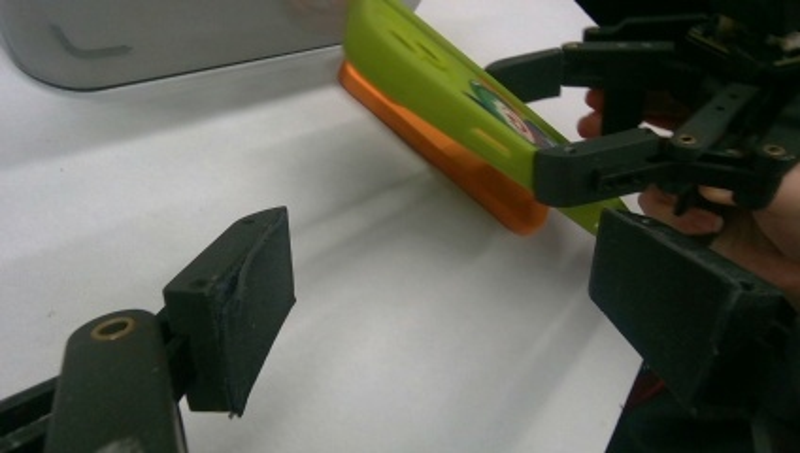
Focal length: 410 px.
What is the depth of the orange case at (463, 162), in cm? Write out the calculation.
True span: about 14.8 cm
Edge pixels: (344, 62), (539, 226)
Apparent span = sqrt((539 - 344)^2 + (226 - 62)^2) = 255 px
Depth = focal length * true span / apparent span = 410 * 14.8 / 255 = 23.8 cm
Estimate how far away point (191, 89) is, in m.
0.19
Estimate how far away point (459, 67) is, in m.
0.17
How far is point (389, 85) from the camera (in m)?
0.13
